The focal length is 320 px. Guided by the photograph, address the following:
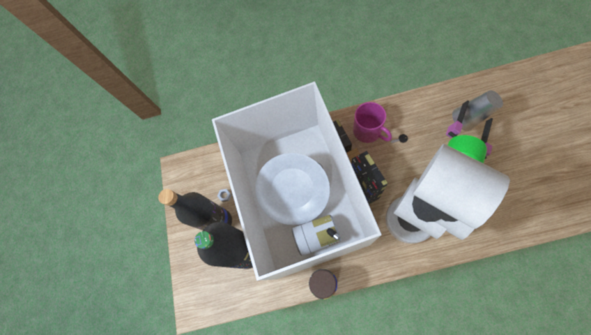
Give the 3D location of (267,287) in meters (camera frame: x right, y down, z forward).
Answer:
(-0.072, 0.311, 0.830)

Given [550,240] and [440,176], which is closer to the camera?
[440,176]

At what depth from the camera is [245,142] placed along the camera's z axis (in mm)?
904

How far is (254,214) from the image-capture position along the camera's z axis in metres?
0.822

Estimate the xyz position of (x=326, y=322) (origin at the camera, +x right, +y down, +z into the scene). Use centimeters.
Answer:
(14.2, 70.9, 146.0)

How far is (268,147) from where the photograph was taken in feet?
3.130

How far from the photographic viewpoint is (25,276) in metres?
1.704

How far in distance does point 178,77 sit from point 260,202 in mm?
1488

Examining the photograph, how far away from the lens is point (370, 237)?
627 millimetres

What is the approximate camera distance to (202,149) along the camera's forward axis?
38.65 inches

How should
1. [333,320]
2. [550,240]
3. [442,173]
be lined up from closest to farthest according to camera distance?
1. [442,173]
2. [550,240]
3. [333,320]

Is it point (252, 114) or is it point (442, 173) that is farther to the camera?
point (252, 114)

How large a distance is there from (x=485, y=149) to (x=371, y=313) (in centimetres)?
103.0

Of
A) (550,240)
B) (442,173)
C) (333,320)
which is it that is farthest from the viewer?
(333,320)

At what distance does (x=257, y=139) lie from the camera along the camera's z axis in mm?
913

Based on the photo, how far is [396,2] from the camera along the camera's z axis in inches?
78.33

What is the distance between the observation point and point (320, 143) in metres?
0.938

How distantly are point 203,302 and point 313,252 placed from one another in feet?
1.037

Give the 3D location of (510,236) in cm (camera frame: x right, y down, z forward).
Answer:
(53.8, 17.4, 80.0)

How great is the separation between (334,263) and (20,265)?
1.844 m

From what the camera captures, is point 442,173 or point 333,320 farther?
point 333,320

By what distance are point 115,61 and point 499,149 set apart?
223.6cm

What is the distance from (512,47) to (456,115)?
4.507 feet
